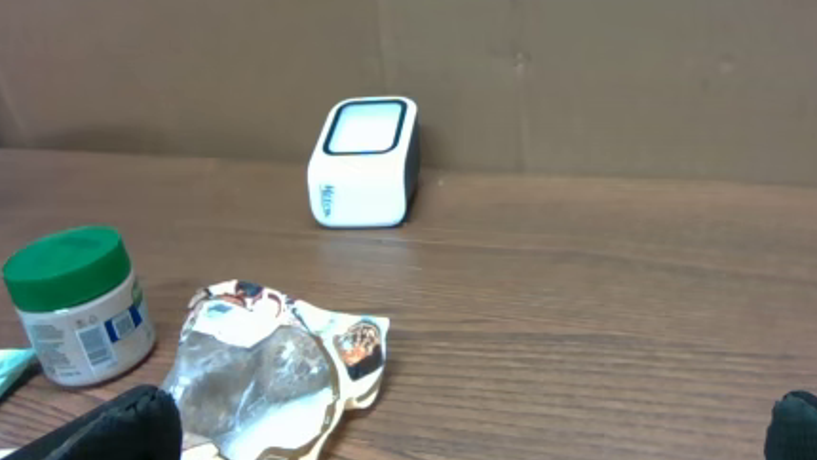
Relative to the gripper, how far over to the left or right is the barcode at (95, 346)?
left by 9.4 inches
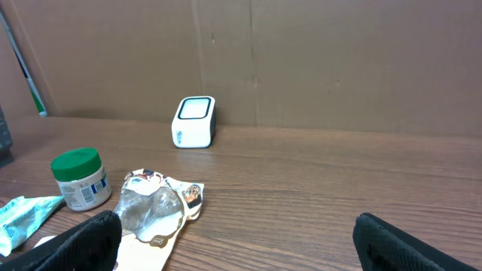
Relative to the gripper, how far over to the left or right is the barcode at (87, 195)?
left by 9.4 inches
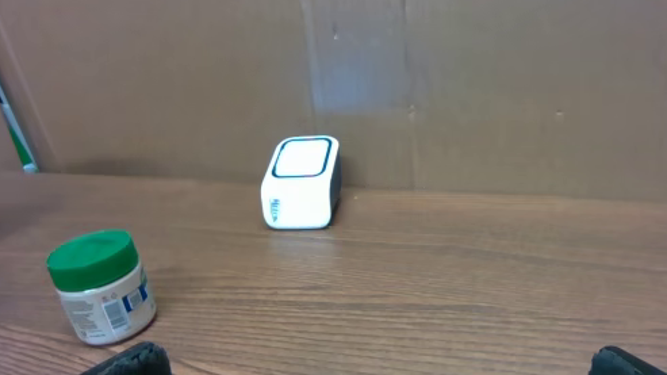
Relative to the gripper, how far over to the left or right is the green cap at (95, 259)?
left by 9.6 inches
